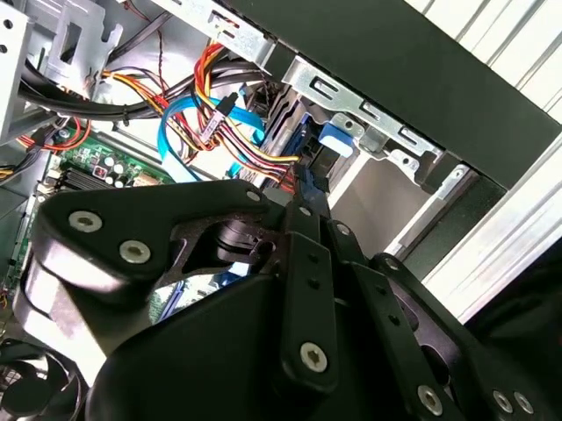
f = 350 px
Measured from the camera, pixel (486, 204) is 17.0 centimeters away.
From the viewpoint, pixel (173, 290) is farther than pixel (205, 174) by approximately 5.5 centimeters.
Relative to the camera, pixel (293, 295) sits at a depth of 7.6 centimeters.
